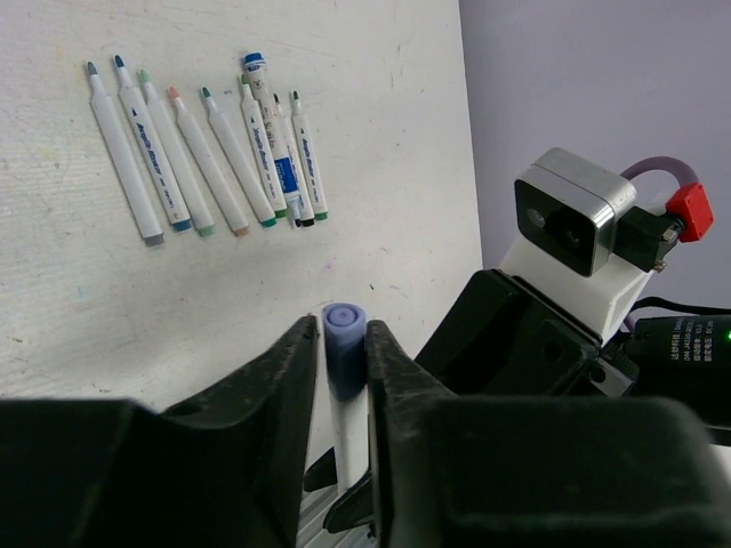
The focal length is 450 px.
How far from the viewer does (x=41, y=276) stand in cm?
24.9

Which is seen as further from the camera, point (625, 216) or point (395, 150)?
point (395, 150)

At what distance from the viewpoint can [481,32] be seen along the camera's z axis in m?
0.651

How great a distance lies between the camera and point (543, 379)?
0.177 meters

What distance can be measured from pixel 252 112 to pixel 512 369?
0.894ft

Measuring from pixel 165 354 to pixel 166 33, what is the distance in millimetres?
218

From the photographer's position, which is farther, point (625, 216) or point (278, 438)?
point (625, 216)

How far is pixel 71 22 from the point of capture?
0.257 meters

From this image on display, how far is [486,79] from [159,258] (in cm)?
56.4

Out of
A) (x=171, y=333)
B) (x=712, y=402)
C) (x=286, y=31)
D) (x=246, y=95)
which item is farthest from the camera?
(x=286, y=31)

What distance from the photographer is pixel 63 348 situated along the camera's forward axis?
258mm

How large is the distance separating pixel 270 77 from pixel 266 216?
11.7 centimetres

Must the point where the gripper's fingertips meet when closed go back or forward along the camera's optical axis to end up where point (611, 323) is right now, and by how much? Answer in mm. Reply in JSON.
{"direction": "forward", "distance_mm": 39}

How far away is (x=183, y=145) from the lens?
1.017 feet

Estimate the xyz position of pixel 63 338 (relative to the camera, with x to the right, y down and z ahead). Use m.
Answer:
(-0.170, 0.035, 0.258)

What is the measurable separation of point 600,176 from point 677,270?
0.530 meters

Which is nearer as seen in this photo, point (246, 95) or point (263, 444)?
point (263, 444)

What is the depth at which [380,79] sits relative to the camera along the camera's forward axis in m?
0.482

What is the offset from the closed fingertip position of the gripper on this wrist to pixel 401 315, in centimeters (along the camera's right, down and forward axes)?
(5.7, 2.7, 37.2)

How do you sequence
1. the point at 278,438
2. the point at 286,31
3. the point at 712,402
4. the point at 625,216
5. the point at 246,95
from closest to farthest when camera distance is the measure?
the point at 278,438
the point at 625,216
the point at 712,402
the point at 246,95
the point at 286,31

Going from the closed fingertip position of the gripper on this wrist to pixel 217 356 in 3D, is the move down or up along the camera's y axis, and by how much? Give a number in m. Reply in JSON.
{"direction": "down", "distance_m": 0.042}

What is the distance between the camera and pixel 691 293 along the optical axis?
582 millimetres

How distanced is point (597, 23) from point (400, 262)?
40.4cm

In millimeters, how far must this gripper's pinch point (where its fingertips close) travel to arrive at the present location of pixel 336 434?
38

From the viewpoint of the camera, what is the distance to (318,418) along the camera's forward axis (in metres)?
0.420

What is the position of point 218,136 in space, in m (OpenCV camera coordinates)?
(-0.101, -0.104, 0.328)

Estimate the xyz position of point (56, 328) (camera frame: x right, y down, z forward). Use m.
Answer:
(-0.173, 0.029, 0.255)
